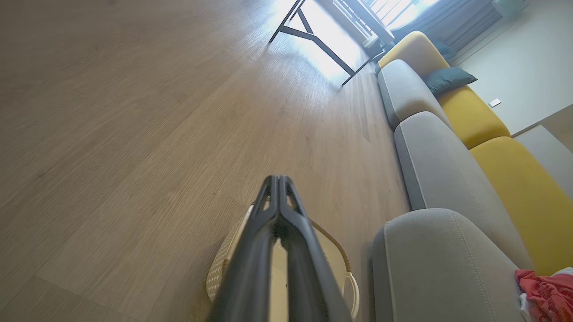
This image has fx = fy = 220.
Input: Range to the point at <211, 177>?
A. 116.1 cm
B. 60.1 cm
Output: B
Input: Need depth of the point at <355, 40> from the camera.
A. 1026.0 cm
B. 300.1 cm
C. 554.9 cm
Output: B
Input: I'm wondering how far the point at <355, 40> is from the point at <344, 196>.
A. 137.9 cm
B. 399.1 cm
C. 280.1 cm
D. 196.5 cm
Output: C
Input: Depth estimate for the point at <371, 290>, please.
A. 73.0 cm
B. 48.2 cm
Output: A
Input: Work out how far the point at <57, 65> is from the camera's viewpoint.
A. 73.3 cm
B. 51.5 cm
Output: B
